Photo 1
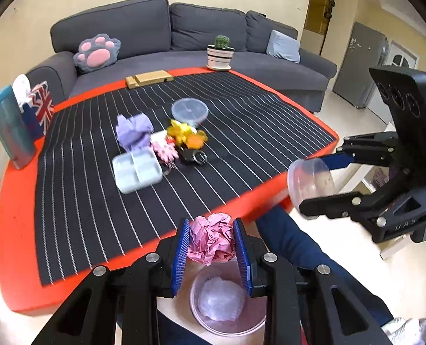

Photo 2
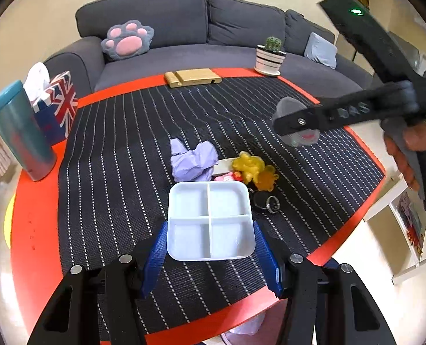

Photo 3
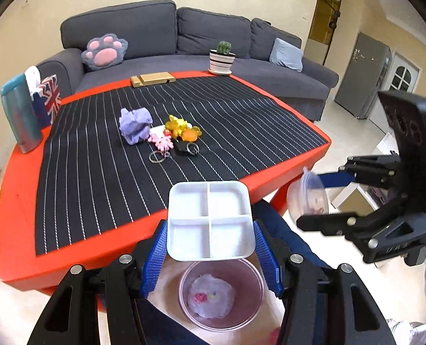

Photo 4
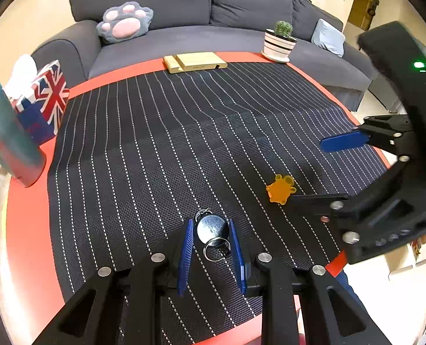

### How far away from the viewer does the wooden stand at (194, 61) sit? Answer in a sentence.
The distance from the camera to the wooden stand at (194, 61) comes out to 32.7 cm.

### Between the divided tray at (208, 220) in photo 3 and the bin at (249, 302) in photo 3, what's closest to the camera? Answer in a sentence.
Comparing the divided tray at (208, 220) in photo 3 and the bin at (249, 302) in photo 3, the smaller distance from the camera belongs to the divided tray.

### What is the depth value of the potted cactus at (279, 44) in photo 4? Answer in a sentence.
The estimated depth of the potted cactus at (279, 44) in photo 4 from the camera is 37.0 cm.

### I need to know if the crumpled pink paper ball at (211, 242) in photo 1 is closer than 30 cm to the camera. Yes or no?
yes

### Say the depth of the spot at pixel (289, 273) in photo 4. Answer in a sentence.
The distance between the lens and the spot at pixel (289, 273) in photo 4 is 6.4 cm.

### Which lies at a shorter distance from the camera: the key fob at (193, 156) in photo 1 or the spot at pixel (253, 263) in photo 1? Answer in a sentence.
Comparing how far the key fob at (193, 156) in photo 1 and the spot at pixel (253, 263) in photo 1 are from the camera, the nearer is the spot at pixel (253, 263) in photo 1.

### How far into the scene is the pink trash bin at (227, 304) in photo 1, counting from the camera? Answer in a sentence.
The pink trash bin at (227, 304) in photo 1 has a depth from the camera of 44.7 cm.

